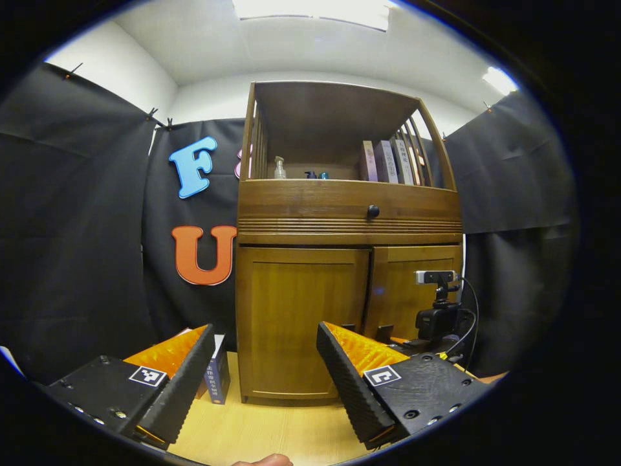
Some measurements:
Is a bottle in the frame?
yes
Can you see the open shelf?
yes
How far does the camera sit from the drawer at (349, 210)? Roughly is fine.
41cm
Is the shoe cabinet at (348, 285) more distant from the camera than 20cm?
yes
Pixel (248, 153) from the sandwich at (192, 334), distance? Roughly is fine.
I'd need a view that shows the sandwich, and this one doesn't.
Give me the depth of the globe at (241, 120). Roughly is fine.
This photo doesn't show any globe.
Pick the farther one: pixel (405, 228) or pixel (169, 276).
pixel (169, 276)
